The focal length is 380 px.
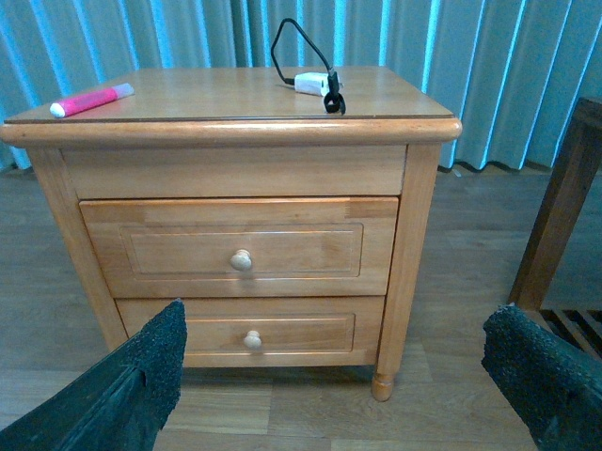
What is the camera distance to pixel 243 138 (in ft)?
1.227

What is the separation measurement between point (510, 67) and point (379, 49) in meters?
0.487

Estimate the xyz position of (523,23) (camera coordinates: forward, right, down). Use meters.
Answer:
(1.290, 0.771, -0.722)

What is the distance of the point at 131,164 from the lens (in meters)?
0.399

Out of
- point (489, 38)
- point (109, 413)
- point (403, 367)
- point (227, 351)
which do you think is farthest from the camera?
point (489, 38)

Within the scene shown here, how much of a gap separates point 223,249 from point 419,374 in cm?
45.5

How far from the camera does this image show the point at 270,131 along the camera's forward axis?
0.371m

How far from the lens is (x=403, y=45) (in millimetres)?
1349

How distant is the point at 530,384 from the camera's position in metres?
0.084

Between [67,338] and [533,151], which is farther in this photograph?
[533,151]

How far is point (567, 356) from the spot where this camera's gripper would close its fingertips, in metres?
0.053

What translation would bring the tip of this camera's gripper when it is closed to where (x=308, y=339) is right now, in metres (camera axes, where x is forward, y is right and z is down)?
(0.444, 0.002, 0.137)

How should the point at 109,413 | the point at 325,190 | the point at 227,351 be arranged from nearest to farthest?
1. the point at 109,413
2. the point at 325,190
3. the point at 227,351

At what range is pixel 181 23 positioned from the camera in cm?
129.8

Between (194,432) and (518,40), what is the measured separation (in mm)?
1556

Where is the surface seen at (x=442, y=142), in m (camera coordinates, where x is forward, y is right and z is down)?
(0.383, 0.144, -0.090)

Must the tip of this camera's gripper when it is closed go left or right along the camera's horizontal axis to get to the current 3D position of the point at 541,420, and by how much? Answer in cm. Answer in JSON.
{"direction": "right", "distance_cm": 4.5}

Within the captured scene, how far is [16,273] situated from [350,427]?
91.5 cm

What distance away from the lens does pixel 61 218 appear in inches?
17.10

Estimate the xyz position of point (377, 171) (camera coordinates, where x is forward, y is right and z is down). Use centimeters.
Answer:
(40.3, 8.1, -6.3)

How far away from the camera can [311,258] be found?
0.463m

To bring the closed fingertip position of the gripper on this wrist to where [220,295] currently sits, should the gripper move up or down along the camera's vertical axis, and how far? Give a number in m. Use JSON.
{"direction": "down", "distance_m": 0.064}

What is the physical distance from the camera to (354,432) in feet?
1.943

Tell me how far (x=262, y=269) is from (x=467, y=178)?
123.5 centimetres

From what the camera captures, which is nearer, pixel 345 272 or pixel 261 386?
pixel 345 272

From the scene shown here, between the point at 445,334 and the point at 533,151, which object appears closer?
the point at 445,334

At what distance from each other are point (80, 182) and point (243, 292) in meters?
0.230
